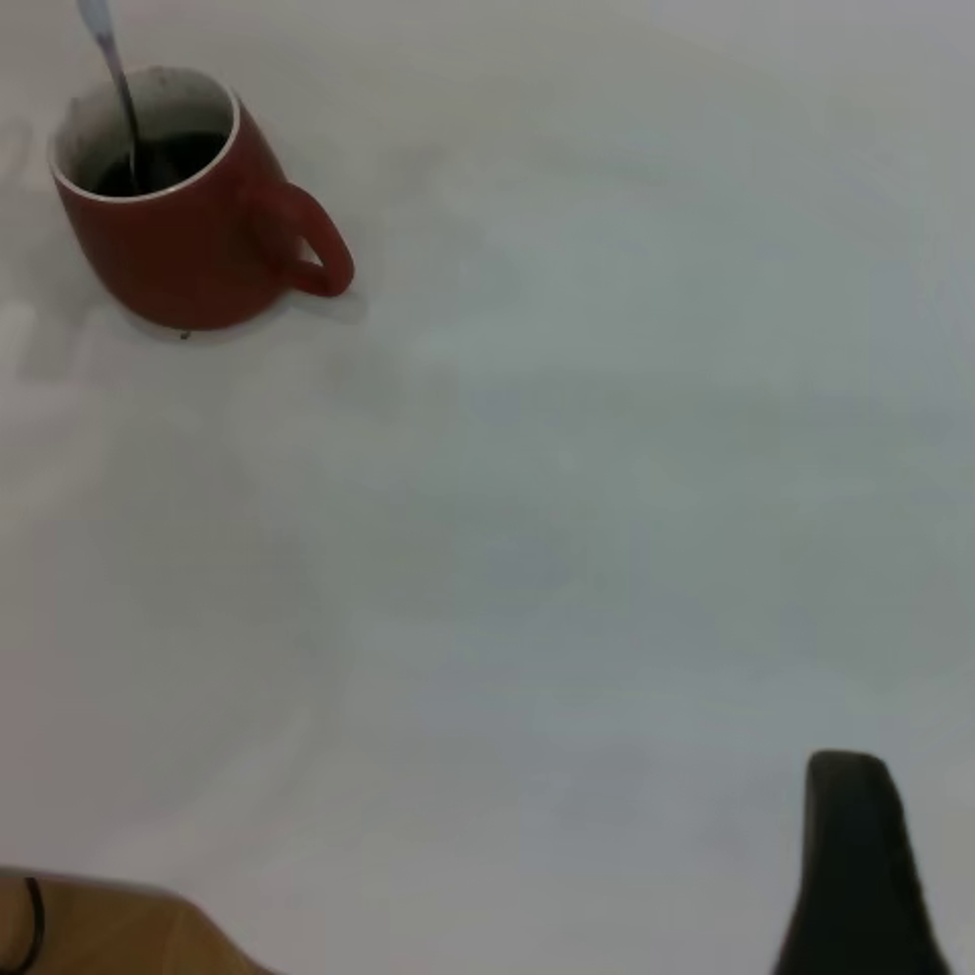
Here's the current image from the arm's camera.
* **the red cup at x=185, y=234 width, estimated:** 3.7 inches
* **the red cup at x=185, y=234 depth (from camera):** 20.7 inches
